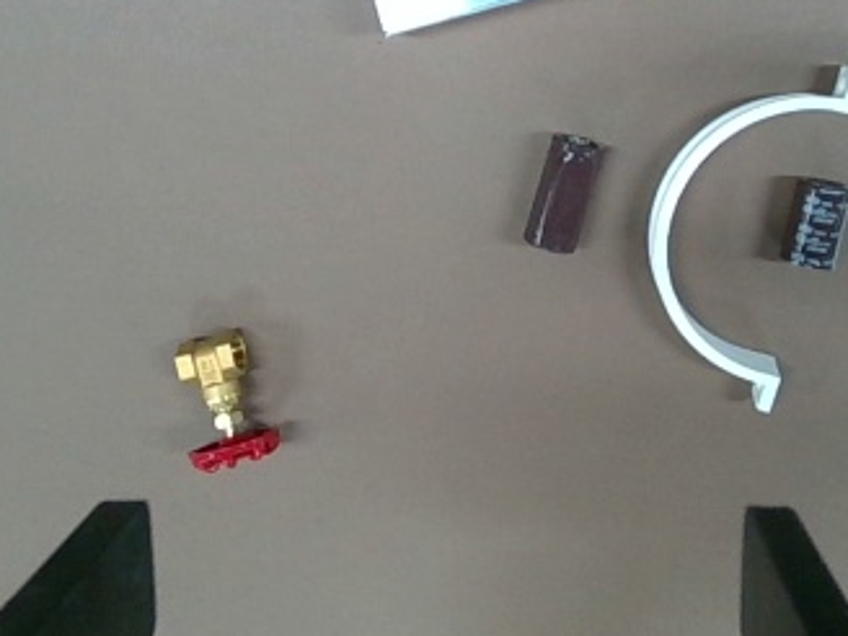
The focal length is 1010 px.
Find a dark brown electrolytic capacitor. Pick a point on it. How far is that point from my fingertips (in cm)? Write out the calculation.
Where the fingertips would meet: pixel (446, 560), depth ≈ 16.4 cm
Dark brown electrolytic capacitor: pixel (572, 156), depth ≈ 53.8 cm
Forward = object depth - fingertip depth = 53.8 - 16.4 = 37.4 cm
Right of the fingertips ≈ 4.4 cm
Down from the fingertips ≈ -7.6 cm
Total distance = √(forward² + right² + down²) = √(37.4² + 4.4² + (-7.6)²) = 38.4 cm
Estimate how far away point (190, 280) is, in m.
0.58
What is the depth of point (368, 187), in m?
0.57
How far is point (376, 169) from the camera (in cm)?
56.6
